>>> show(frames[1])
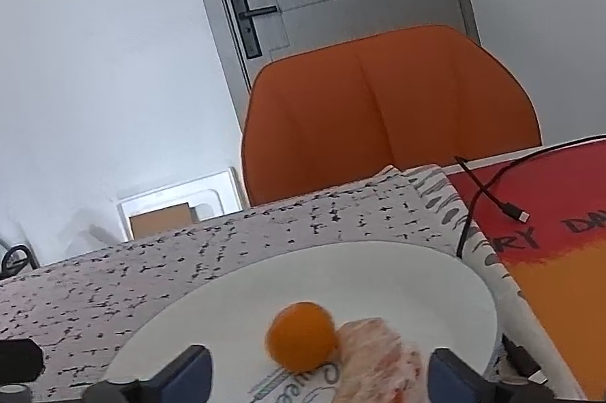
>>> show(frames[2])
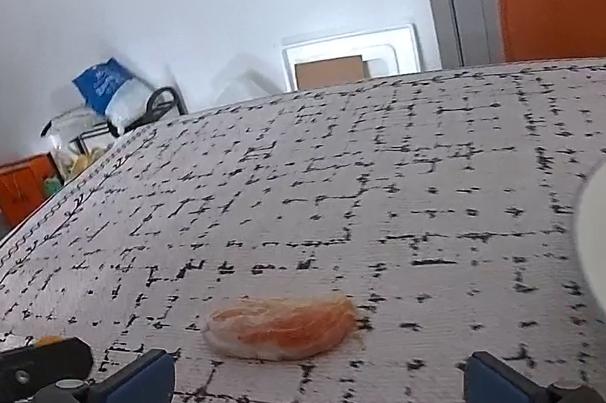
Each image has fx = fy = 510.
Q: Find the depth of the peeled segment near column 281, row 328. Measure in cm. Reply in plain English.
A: It's about 20.0 cm away.
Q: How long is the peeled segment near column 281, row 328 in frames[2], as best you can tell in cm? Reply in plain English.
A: It's about 6.6 cm long.
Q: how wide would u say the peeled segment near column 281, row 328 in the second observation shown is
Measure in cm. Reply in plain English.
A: Close to 2.6 cm.
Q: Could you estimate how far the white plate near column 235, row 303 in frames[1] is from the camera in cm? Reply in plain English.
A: The depth is 31.6 cm.
